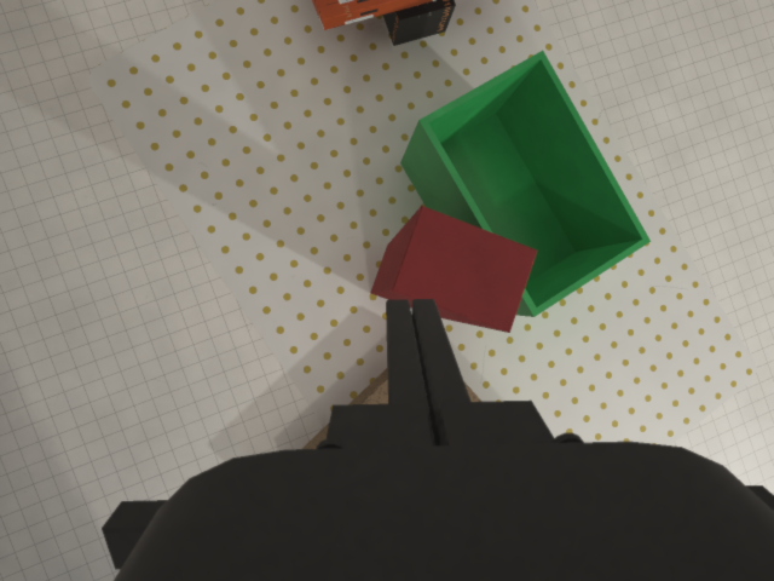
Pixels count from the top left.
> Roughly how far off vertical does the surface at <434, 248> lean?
90°
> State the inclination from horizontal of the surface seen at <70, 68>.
0°
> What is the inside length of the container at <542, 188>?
143 mm
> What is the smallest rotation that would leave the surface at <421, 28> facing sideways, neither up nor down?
0°
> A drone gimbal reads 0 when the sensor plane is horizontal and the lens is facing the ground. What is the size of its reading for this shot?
7°
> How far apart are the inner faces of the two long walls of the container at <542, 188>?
92 mm
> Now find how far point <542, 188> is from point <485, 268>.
194 mm
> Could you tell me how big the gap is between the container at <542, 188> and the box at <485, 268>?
7 mm
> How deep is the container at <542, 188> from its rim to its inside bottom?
81 mm
